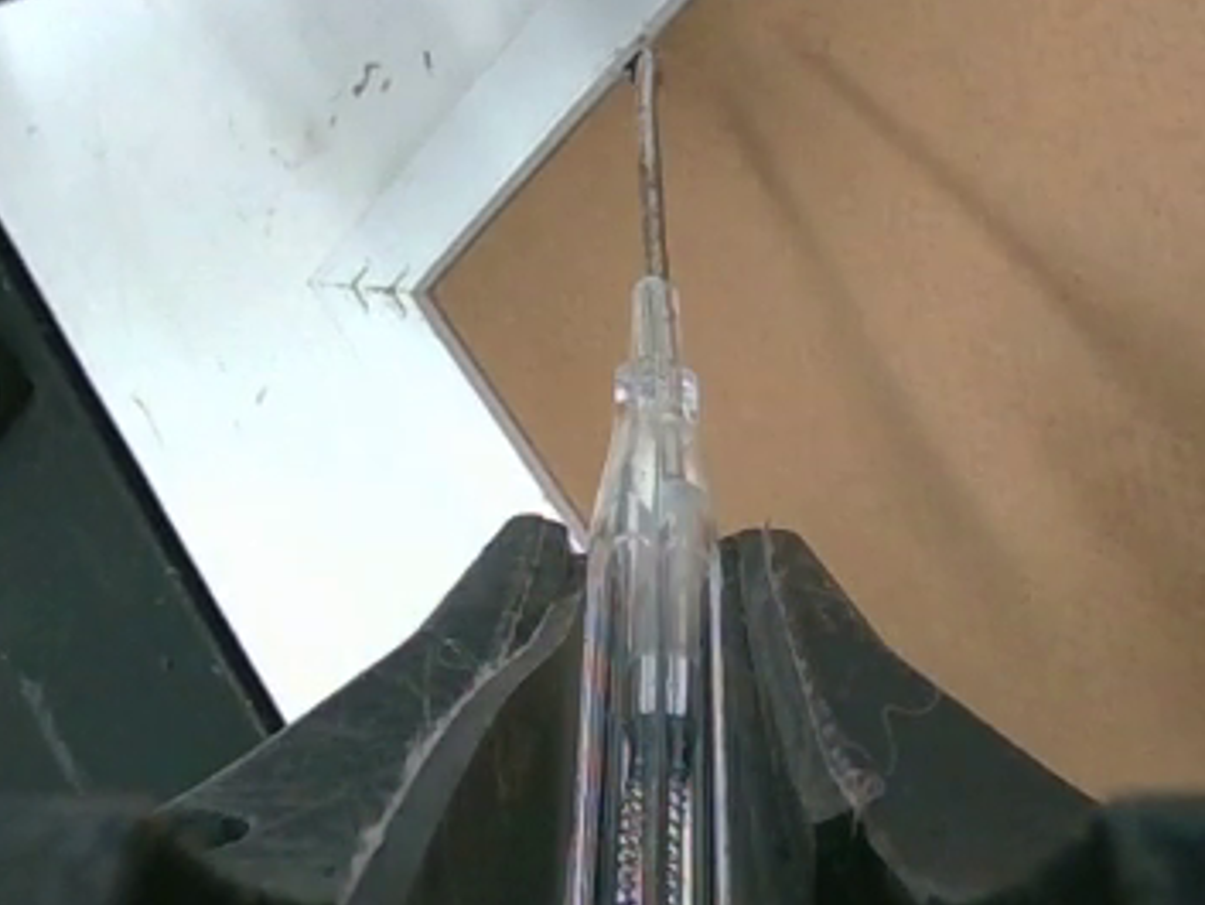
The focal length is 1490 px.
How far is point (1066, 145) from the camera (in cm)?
20.8
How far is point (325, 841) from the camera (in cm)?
7.1
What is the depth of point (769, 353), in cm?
23.4
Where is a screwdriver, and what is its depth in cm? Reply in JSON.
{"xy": [646, 814], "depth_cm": 11.5}
